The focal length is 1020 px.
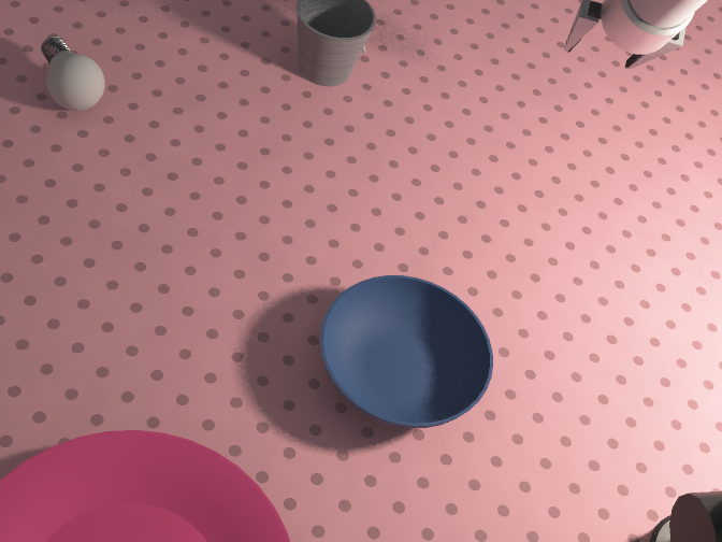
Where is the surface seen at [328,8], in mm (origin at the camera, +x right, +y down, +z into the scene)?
(-37, -295, 1151)

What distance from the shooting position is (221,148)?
1070mm

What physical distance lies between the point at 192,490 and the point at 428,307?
28.4 centimetres

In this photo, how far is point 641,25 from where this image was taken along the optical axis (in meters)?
0.884

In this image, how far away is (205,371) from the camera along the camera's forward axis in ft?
2.981

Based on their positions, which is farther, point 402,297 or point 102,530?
point 402,297

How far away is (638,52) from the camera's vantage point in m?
0.927

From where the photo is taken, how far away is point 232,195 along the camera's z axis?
3.396 feet

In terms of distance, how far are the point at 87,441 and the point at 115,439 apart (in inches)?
0.86

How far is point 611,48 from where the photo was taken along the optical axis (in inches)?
51.20

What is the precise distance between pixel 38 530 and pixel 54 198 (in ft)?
1.112

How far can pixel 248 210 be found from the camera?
1028mm

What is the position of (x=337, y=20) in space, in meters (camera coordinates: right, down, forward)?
(-0.026, -0.283, 1.162)

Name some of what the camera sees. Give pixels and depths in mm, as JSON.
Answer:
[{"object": "cup", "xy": [328, 52], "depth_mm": 1105}, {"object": "bulb", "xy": [72, 76], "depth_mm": 1018}, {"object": "bowl", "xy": [406, 351], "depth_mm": 958}]

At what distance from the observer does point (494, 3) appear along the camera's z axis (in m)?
1.309

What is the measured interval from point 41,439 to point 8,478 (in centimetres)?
5.4
